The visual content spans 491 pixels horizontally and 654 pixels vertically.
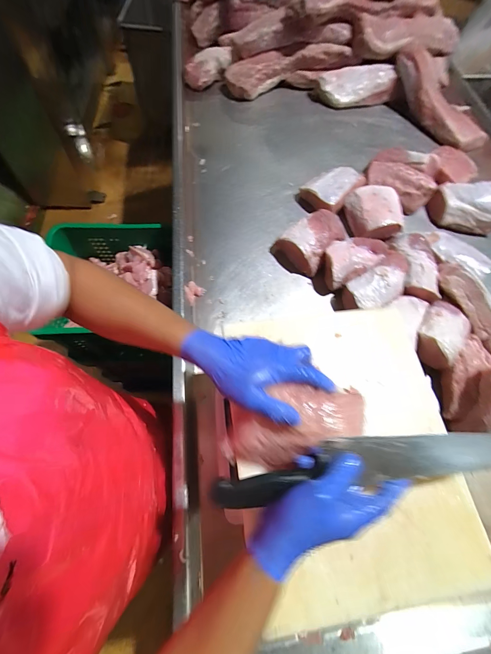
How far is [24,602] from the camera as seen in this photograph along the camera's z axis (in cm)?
15.7

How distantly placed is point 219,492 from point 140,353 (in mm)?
655

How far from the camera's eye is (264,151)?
87.4 cm

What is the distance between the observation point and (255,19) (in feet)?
3.249

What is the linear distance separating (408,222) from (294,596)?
888mm

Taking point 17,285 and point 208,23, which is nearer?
point 17,285

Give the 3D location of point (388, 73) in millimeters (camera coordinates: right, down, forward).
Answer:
(479, -848, 923)

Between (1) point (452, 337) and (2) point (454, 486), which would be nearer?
(2) point (454, 486)

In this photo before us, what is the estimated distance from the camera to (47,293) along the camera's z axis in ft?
0.954

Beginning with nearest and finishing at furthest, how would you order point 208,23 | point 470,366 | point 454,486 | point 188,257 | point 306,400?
1. point 306,400
2. point 454,486
3. point 470,366
4. point 188,257
5. point 208,23

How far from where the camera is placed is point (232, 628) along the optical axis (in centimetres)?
24.5

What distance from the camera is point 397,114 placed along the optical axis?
100.1cm

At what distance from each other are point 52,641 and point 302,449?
244 mm

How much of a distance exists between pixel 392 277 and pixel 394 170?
38.5cm

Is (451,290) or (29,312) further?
(451,290)

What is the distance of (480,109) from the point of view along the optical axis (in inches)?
38.24

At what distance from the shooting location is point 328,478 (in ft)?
0.919

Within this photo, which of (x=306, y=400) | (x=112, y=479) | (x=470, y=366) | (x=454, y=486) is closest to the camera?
(x=112, y=479)

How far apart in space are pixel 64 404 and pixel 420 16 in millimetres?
1479

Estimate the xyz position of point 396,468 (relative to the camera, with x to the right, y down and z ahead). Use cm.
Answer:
(16.4, 15.4, 30.1)

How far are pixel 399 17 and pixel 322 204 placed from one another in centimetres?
76.5

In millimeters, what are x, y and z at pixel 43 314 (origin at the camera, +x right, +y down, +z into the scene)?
(-223, -13, 304)

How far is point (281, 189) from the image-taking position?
0.804 metres
